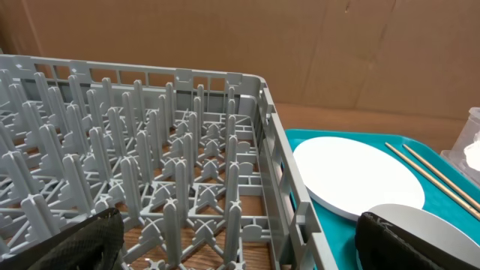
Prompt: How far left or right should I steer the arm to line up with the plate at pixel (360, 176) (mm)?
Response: 189 to the right

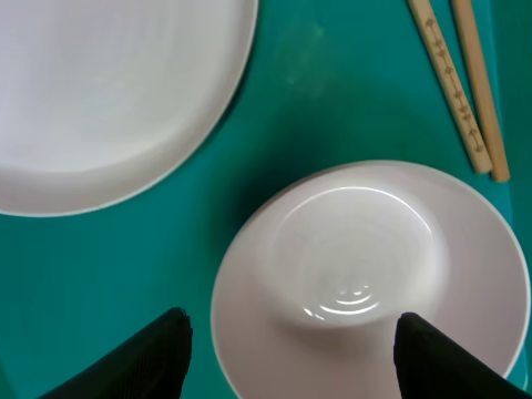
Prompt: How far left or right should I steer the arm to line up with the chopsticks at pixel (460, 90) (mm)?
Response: 73 to the right

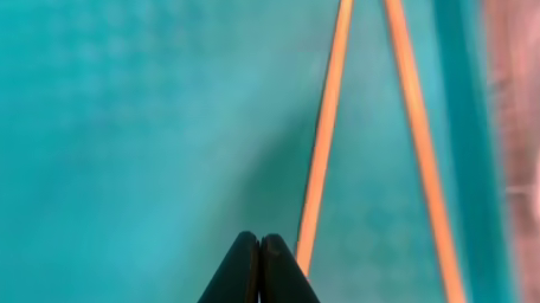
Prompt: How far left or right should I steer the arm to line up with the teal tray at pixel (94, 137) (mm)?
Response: 89 to the left

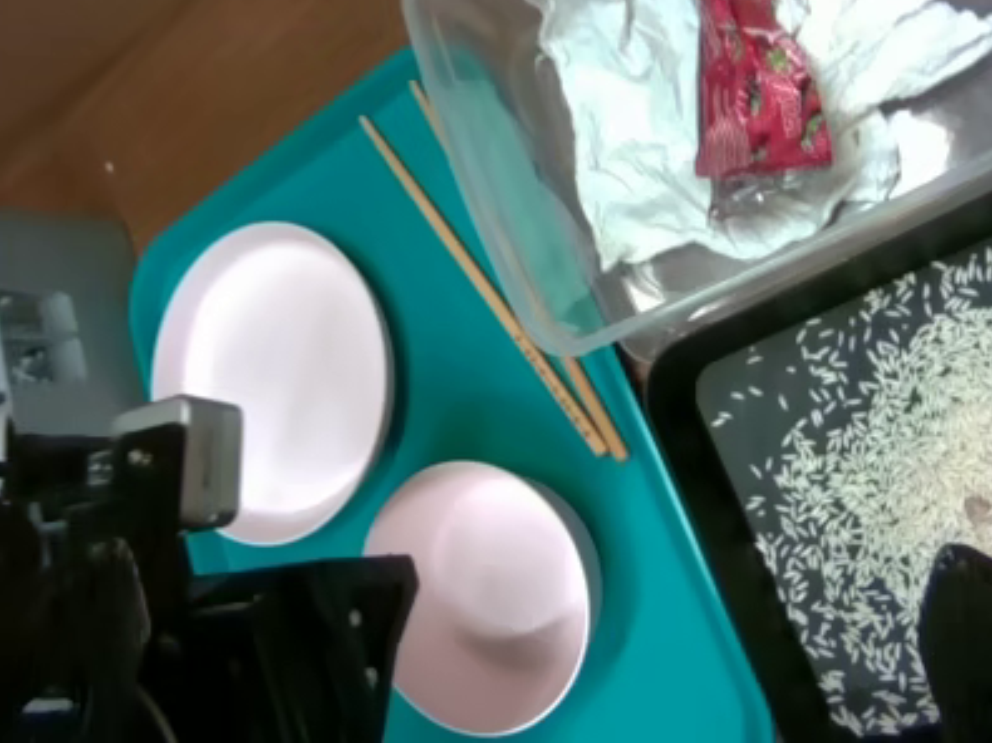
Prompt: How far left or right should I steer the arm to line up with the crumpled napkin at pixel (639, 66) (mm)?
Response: 50 to the right

